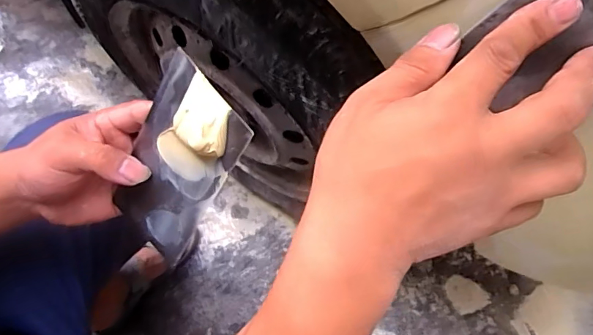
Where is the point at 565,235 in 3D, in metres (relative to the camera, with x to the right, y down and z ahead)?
(0.195, 0.049, 0.341)

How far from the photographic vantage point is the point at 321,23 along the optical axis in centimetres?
38.0

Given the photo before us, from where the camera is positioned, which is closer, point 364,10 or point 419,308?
point 364,10

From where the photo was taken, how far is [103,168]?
1.030 ft

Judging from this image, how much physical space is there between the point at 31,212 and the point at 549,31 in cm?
36.0

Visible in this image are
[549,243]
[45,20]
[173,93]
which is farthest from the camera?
[45,20]

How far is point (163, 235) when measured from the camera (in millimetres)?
337

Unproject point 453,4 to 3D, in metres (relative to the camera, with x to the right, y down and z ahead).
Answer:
(0.081, -0.084, 0.240)

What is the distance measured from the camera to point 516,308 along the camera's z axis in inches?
32.73

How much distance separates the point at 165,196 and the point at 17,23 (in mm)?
1045

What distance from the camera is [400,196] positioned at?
0.676 ft

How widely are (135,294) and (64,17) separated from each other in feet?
2.36

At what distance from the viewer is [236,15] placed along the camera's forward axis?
0.39 metres

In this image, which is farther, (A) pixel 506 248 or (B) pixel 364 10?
(A) pixel 506 248

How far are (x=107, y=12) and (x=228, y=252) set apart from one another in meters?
0.47

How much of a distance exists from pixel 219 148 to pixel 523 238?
246 mm

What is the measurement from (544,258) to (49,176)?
38.9 cm

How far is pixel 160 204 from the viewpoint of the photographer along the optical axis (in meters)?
0.33

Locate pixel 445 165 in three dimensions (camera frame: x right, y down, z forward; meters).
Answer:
(0.064, -0.001, 0.201)

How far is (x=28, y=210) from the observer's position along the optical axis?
0.35m

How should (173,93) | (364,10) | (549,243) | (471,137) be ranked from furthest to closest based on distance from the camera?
(549,243) > (173,93) > (364,10) > (471,137)

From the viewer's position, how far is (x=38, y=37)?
110.1 centimetres
